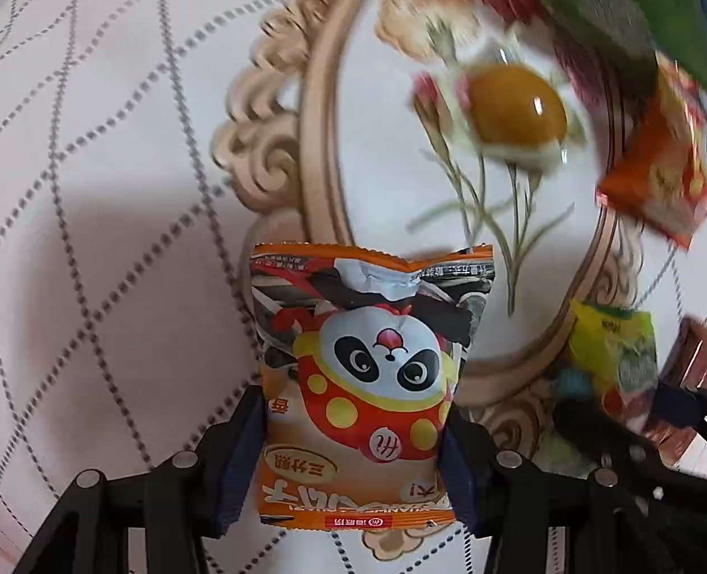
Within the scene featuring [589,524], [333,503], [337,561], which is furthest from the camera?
[337,561]

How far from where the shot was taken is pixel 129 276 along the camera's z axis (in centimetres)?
9.1

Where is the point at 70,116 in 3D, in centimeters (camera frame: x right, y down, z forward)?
(-10.1, -6.3, 8.3)

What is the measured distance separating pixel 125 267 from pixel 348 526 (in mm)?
103

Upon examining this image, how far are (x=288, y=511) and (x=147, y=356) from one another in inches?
2.45

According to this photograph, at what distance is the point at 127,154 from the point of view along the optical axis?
0.091m

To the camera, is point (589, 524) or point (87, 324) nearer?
point (589, 524)

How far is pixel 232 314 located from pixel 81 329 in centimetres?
5.3

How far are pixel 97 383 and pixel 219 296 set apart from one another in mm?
51

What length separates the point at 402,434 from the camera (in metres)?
0.083

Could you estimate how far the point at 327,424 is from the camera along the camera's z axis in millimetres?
84

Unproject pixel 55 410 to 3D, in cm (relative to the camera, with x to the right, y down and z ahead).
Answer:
(-10.1, 4.1, 8.0)

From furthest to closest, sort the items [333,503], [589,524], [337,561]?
1. [337,561]
2. [333,503]
3. [589,524]

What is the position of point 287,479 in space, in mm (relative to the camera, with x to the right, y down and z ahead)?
(-18, 53, 84)

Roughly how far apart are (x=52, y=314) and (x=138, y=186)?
52 millimetres

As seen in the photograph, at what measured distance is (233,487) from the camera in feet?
0.212

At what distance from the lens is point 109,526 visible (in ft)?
0.145

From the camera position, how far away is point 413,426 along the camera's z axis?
0.273 ft

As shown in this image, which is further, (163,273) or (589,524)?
(163,273)

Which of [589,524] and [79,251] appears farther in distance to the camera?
[79,251]

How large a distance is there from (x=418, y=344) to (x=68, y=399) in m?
0.112

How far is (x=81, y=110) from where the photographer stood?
84 mm

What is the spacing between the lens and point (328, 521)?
8.3 cm
